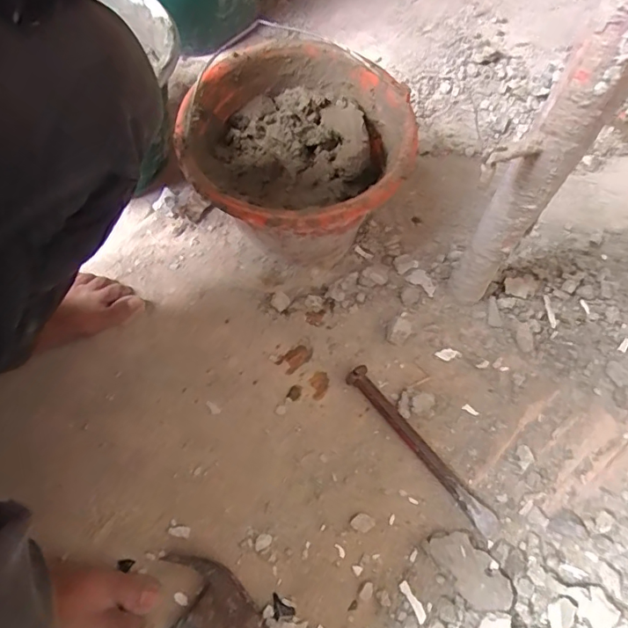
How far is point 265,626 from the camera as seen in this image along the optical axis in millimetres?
427

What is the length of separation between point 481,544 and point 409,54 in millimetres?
722

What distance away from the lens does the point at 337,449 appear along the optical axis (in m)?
0.513

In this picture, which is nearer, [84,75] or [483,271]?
[84,75]

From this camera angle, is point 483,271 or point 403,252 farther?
point 403,252

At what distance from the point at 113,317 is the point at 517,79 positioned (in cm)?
66.9

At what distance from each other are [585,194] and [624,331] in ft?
0.658

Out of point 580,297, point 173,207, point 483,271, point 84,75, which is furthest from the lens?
point 173,207

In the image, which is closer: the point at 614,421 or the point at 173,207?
the point at 614,421

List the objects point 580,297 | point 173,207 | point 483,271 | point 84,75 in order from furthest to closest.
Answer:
1. point 173,207
2. point 580,297
3. point 483,271
4. point 84,75

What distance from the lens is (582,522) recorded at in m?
0.470

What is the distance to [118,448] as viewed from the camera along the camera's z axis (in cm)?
51.7

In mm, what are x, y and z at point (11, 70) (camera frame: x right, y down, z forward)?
(-157, -127, 257)

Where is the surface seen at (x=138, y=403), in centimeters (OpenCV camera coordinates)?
(-19.2, 9.8, 54.0)

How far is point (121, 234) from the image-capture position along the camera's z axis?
0.648m

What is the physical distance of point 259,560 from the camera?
467mm

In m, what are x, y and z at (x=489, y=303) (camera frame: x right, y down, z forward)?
(0.206, -0.012, 0.577)

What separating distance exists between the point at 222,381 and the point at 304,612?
0.240 meters

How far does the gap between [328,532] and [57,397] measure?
326 mm

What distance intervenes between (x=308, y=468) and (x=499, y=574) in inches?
7.84

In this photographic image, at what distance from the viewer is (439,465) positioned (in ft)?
1.610

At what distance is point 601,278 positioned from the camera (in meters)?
0.581

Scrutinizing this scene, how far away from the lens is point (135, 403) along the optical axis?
0.540 meters
